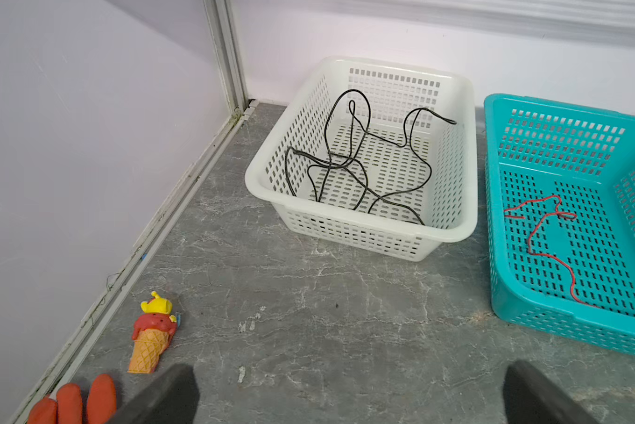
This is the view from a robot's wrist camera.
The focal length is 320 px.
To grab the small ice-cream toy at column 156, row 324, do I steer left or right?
Easy: left.

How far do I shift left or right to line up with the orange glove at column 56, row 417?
It's 258 mm to the left.

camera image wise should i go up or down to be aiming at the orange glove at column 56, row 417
Needs to go down.

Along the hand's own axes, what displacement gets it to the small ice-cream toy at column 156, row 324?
Move 188 mm to the left, 158 mm down and 177 mm forward.

